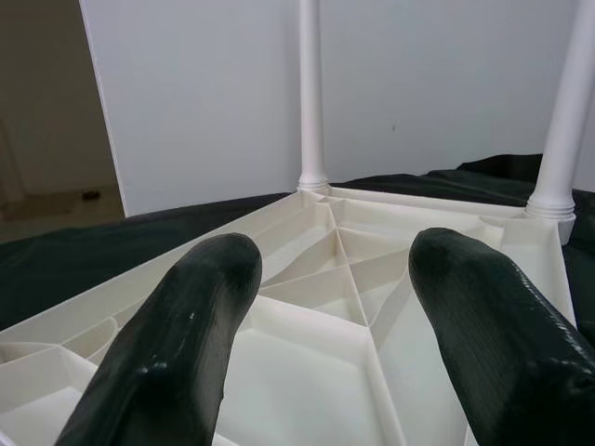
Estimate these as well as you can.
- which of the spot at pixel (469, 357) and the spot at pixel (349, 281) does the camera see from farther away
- the spot at pixel (349, 281)
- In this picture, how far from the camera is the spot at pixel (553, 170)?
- approximately 16.0 in
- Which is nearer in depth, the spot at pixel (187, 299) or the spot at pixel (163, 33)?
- the spot at pixel (187, 299)
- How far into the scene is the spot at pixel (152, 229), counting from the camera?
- approximately 19.0 in
